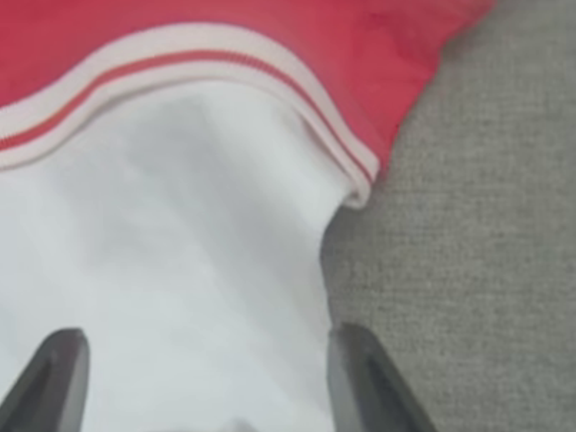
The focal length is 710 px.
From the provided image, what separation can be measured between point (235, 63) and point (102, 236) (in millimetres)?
46

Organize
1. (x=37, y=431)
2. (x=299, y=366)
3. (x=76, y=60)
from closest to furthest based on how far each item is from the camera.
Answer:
(x=37, y=431) → (x=299, y=366) → (x=76, y=60)

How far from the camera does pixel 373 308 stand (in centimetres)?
14.8

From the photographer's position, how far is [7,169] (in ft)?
0.520

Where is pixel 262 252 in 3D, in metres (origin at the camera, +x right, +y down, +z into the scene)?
(-0.005, 0.007, 0.138)

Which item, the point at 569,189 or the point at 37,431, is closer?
the point at 37,431

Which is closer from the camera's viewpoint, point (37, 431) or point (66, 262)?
point (37, 431)

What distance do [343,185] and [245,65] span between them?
0.102 feet

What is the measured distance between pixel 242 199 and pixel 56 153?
0.049 meters

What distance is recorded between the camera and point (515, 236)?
0.492ft

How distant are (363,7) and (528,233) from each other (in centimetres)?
6.3

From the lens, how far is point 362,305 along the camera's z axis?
0.487ft

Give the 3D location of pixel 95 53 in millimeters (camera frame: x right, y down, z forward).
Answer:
(-44, -37, 158)

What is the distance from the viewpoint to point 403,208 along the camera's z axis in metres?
0.155

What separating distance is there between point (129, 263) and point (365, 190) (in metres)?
0.051

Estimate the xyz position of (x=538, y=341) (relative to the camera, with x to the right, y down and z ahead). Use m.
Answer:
(0.047, 0.024, 0.142)

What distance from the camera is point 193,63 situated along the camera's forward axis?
0.467ft

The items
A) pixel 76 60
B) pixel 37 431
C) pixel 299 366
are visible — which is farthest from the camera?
pixel 76 60

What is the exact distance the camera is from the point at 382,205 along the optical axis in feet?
0.512

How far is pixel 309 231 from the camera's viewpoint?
0.137 m

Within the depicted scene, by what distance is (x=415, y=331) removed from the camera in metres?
0.146

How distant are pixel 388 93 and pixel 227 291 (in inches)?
2.34
